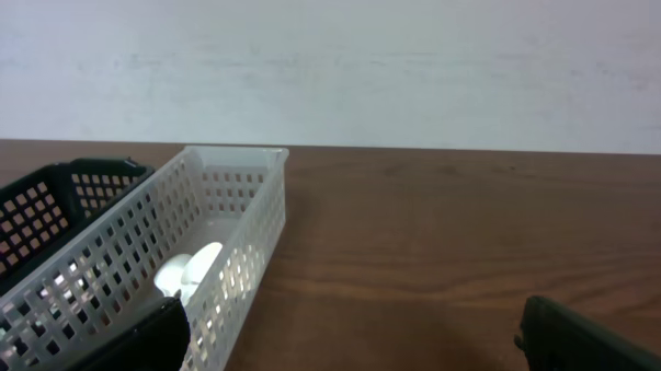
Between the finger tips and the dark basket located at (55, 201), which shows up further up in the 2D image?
In the 2D image, the dark basket located at (55, 201) appears further up.

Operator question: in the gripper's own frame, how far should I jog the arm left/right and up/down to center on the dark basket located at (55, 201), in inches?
Go 12.3 in to the left and 3.6 in down.

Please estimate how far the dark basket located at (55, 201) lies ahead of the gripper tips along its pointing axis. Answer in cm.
Estimated 26.4 cm.

